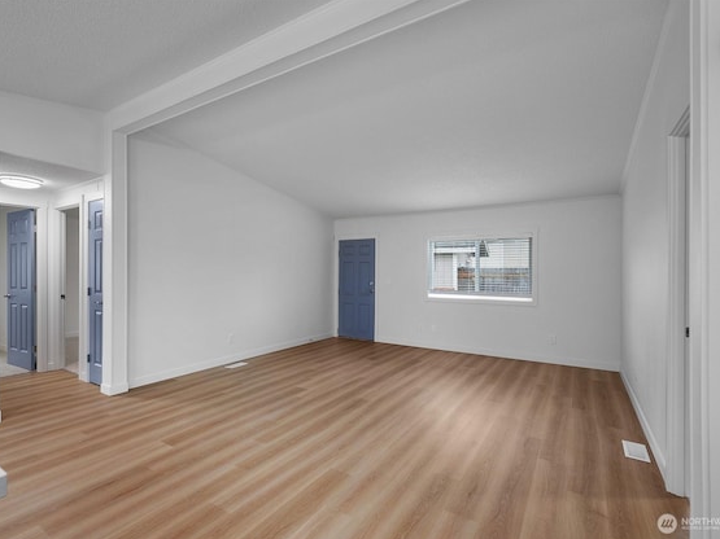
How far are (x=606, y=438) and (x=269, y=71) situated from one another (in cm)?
386

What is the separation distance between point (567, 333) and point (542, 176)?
91.2 inches

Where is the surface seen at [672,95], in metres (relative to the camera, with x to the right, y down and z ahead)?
(1.76, -0.99, 2.19)

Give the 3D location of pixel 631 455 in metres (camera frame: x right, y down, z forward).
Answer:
(1.95, 1.35, 2.77)

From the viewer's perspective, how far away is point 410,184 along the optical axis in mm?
5180

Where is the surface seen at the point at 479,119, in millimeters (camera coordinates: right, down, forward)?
(1090, -1381, 3461)

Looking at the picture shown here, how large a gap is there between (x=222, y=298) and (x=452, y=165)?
3.50 meters

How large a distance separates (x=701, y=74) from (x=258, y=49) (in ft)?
8.16

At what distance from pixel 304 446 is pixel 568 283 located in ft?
14.8

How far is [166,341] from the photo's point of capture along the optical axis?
14.1 feet

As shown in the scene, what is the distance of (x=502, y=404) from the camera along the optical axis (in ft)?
12.4

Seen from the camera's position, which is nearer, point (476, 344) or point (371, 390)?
point (371, 390)

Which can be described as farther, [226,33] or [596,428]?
[596,428]

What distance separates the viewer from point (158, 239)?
423cm

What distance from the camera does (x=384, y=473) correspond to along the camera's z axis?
2423 millimetres

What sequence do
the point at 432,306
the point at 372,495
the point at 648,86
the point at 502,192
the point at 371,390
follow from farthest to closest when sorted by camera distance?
the point at 432,306, the point at 502,192, the point at 371,390, the point at 648,86, the point at 372,495

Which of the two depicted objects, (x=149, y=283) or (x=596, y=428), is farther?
(x=149, y=283)

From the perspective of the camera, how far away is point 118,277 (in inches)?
147

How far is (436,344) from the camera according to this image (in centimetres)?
642

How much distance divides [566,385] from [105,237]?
542 centimetres

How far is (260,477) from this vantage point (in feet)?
7.60

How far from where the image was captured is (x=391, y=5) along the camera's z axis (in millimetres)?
2056

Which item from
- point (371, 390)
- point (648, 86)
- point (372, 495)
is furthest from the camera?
point (371, 390)
